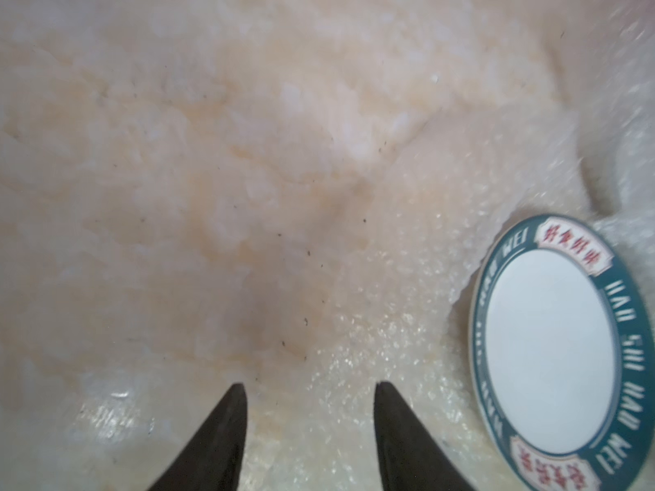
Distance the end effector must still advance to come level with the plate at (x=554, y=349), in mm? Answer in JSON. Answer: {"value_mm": 84}
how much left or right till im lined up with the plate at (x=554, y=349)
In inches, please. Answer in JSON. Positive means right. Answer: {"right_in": 7.1}
